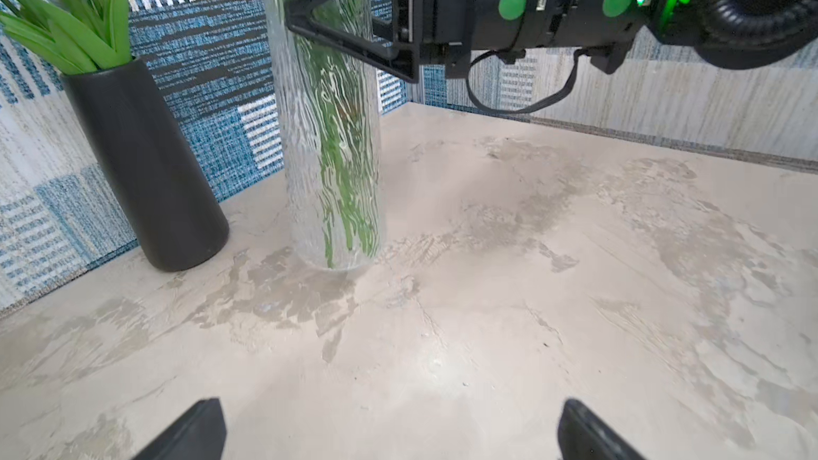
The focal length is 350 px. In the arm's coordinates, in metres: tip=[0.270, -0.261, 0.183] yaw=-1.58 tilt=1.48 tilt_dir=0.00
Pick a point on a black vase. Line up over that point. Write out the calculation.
Black vase: pixel (147, 168)
Spot straight below the gripper: below the picture
Error right in the picture ≈ -0.247 m
Error up in the picture ≈ 0.285 m
Picture right, in the arm's axes = (cos(yaw), sin(yaw)) = (cos(-1.58), sin(-1.58)) = (-0.009, -1.000)
Picture up, in the arm's axes = (-sin(yaw), cos(yaw)) = (1.000, -0.009)
Move = error right × picture right + error up × picture up = -0.247 × (-0.009, -1.000) + 0.285 × (1.000, -0.009) = (0.287, 0.244) m
New position = tip + move = (0.270, -0.261) + (0.287, 0.244) = (0.557, -0.017) m
Length of the move = √(0.287² + 0.244²) = 0.377 m
Lined up already (within 0.02 m)? 0.377 ≥ 0.02, so no
